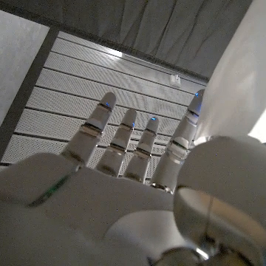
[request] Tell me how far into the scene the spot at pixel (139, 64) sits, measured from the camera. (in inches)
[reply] Approx. 73.2 inches.
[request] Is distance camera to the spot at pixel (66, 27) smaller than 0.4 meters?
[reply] No.
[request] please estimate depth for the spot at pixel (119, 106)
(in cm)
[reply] Approx. 151.6 centimeters.
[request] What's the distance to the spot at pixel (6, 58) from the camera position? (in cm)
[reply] Approx. 112.9 centimeters.
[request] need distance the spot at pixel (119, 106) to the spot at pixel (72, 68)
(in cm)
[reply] Approx. 51.1 centimeters.
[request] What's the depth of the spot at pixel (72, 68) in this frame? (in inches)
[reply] Approx. 61.7 inches.
